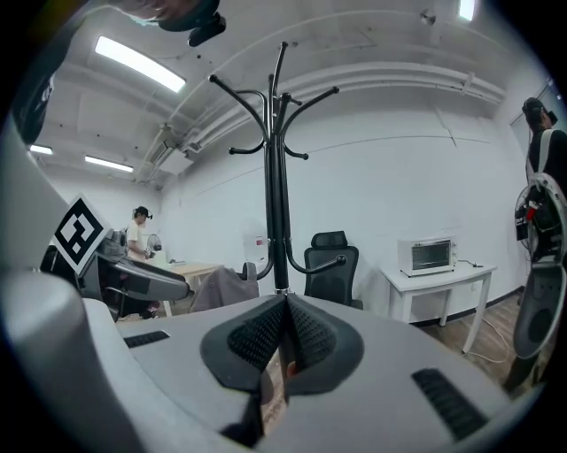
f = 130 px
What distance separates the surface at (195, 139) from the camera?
Around 6.0 ft.
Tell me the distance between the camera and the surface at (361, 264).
Around 4.2 ft.
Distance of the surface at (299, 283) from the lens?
Around 5.1 ft.
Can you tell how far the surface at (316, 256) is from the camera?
Around 4.3 ft.
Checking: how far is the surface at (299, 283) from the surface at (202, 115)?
Around 10.4 ft.
